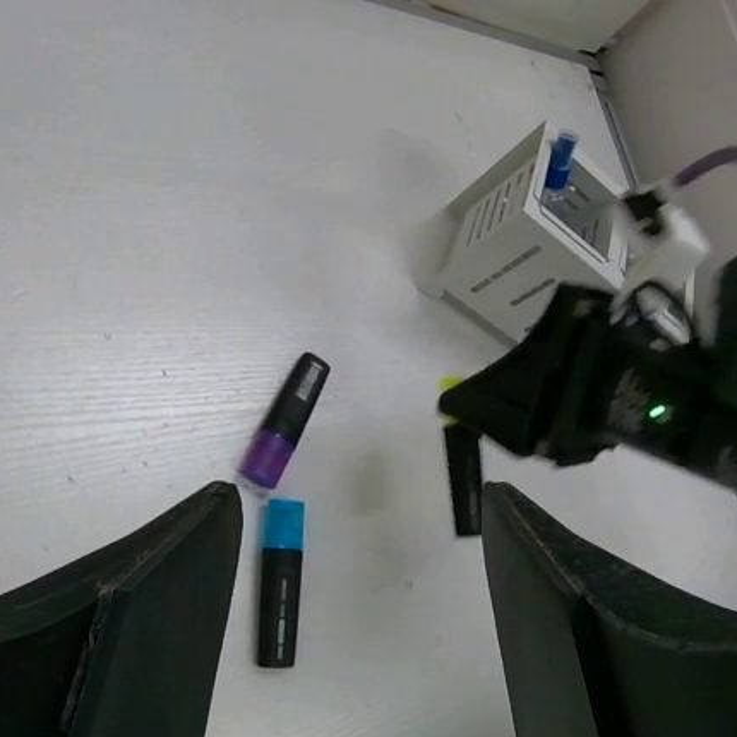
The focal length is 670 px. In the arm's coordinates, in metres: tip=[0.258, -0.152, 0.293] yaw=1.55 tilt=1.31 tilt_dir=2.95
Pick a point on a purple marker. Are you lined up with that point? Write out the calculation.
Purple marker: pixel (280, 432)
Going straight down, the gripper lands at: (106, 606)
Error right in the image ≈ 0.092 m
Error up in the image ≈ 0.115 m
Image right, in the arm's axes = (cos(yaw), sin(yaw)) = (cos(1.55), sin(1.55)) = (0.021, 1.000)
Image up, in the arm's axes = (-sin(yaw), cos(yaw)) = (-1.000, 0.021)
Move = error right × image right + error up × image up = 0.092 × (0.021, 1.000) + 0.115 × (-1.000, 0.021) = (-0.113, 0.094) m
New position = tip + move = (0.258, -0.152) + (-0.113, 0.094) = (0.145, -0.058) m
Distance to move = √((-0.113)² + 0.094²) = 0.147 m
Lined up (within 0.02 m)? 0.147 ≥ 0.02, so no
